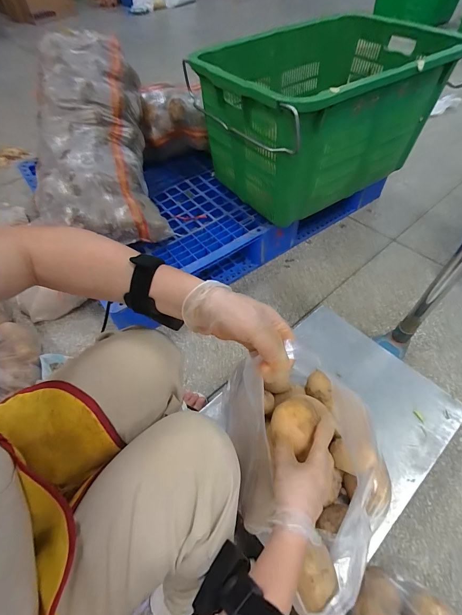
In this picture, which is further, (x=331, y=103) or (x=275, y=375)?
(x=331, y=103)

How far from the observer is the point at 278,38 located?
968mm

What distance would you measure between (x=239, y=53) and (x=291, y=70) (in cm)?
20.6

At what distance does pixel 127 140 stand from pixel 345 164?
0.661 meters

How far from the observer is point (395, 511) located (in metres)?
0.520

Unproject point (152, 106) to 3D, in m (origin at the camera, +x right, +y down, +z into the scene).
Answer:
(-0.291, -0.734, 1.124)

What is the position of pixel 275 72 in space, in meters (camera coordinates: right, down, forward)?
(0.157, -0.833, 1.094)

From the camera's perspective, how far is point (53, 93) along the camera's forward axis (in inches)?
35.96

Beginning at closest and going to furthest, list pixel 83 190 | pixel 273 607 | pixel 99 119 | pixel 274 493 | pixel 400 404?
pixel 273 607 < pixel 274 493 < pixel 400 404 < pixel 83 190 < pixel 99 119

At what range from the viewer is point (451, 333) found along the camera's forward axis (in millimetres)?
859

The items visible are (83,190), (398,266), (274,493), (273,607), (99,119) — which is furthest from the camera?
(398,266)

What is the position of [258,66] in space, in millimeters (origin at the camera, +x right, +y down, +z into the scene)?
(94, -825, 1058)

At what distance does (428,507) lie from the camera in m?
0.617

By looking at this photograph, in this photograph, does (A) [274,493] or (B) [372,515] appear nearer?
(A) [274,493]

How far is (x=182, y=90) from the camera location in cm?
113.7

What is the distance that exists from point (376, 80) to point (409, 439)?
2.573 feet

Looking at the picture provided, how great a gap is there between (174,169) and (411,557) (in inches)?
54.12

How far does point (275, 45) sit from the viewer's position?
3.223 feet

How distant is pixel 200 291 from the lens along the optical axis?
1.006 feet

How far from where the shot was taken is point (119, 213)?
81.9cm

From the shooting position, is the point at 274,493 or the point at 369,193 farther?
the point at 369,193

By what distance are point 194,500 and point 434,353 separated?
0.823 m

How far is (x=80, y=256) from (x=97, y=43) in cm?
100.9
